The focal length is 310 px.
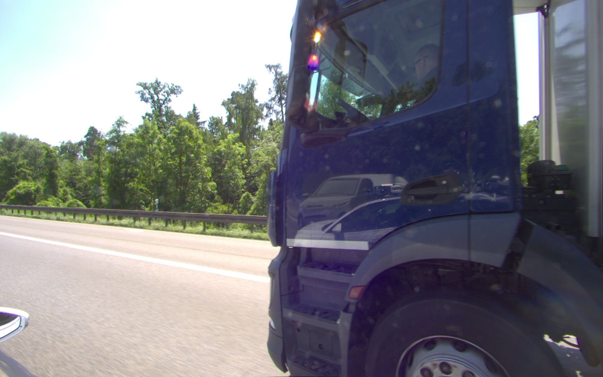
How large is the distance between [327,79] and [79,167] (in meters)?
78.3

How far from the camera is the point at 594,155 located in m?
2.16

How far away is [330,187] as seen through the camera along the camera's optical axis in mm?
1969

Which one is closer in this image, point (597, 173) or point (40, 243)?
point (597, 173)

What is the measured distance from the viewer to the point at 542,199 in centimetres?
140

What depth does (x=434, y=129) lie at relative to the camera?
1.63 m

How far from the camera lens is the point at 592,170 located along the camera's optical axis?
1981mm

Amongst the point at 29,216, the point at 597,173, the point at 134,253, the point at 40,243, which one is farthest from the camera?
the point at 29,216

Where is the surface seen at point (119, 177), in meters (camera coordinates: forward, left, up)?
(35.19, 20.86, 1.87)

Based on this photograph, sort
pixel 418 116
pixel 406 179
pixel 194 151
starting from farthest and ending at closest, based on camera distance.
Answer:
pixel 194 151 → pixel 418 116 → pixel 406 179

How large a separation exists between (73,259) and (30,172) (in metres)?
62.7

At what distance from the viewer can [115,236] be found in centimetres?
1146

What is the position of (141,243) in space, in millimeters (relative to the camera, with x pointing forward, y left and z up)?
(10019, 5219, -1517)

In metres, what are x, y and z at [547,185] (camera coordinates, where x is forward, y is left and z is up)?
(1.44, -1.15, 0.04)

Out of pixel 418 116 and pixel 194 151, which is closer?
pixel 418 116

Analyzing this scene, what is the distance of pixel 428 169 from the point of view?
165 centimetres

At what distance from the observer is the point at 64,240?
10342 mm

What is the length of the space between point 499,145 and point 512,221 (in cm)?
35

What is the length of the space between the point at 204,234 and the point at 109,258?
4.93m

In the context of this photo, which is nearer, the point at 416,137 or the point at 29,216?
the point at 416,137

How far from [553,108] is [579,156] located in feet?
5.01

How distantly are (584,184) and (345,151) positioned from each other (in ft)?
5.06

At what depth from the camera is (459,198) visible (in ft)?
5.16
